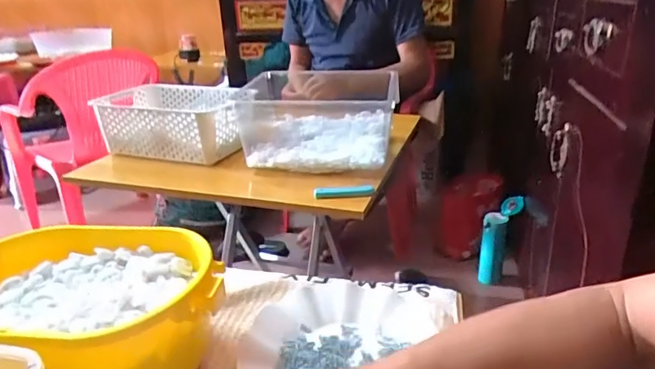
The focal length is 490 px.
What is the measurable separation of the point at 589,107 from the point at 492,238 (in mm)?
687

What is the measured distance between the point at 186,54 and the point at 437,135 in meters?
1.205

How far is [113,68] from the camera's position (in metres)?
1.427

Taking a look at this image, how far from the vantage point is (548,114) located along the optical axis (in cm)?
114.6

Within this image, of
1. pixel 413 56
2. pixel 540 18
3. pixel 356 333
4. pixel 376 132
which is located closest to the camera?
pixel 356 333

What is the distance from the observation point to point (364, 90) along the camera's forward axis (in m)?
1.200

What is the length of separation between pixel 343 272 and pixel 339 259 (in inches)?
1.73

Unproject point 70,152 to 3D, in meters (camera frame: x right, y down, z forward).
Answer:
(-0.825, -0.104, 1.562)

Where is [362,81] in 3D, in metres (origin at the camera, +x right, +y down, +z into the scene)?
(0.083, -0.246, 1.161)

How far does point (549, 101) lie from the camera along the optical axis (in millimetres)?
1143

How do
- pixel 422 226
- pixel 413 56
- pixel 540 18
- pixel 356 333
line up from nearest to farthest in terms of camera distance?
1. pixel 356 333
2. pixel 540 18
3. pixel 413 56
4. pixel 422 226

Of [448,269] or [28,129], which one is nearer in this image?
[448,269]

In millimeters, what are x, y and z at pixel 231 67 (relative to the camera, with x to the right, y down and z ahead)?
(-408, -497, 2064)

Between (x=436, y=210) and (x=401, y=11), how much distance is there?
0.619 meters

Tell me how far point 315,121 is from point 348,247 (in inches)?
25.57

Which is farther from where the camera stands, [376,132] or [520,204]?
[520,204]

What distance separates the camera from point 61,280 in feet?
1.505

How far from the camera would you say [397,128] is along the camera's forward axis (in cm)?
117.3

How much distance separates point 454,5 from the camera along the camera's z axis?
1.809 metres

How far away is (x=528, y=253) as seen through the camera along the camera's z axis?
1393 mm

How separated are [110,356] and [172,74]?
6.493 feet

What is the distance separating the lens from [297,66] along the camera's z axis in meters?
1.587

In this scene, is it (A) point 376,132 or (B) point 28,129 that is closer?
(A) point 376,132
